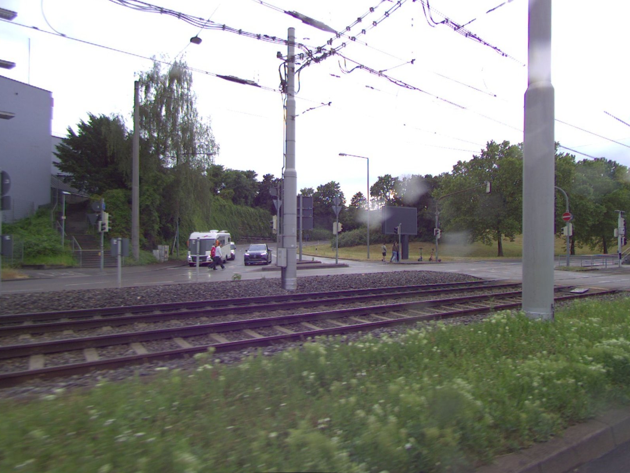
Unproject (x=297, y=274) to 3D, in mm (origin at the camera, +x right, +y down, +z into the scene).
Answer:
(-666, 1379, 14750)

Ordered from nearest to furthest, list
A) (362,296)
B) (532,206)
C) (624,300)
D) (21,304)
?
(532,206), (624,300), (21,304), (362,296)

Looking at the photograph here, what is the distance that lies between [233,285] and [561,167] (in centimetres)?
6352

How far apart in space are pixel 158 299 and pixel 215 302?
1.43 m

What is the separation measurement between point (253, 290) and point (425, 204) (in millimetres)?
64948

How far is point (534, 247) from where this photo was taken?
659 centimetres

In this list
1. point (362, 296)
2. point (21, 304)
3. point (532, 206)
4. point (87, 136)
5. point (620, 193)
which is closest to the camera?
point (532, 206)

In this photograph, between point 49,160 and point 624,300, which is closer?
point 624,300

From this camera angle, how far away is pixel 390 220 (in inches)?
1572

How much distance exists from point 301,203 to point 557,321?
29.0 meters

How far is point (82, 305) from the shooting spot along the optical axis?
861 centimetres

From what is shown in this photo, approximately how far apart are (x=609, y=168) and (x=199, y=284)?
85.3 metres

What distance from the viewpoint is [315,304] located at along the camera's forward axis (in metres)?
9.80

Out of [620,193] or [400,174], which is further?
[400,174]

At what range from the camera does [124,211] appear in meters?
31.9

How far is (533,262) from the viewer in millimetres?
6612

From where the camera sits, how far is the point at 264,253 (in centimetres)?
3167

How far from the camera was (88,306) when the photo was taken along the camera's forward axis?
8.66 meters

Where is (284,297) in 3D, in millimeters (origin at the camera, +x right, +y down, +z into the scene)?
(-902, 1718, 11410)

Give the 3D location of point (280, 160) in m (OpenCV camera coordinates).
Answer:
(-1.21, -2.55, 13.51)

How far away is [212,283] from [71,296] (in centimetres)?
378

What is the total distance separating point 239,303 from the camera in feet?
30.3

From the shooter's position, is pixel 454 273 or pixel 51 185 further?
pixel 51 185
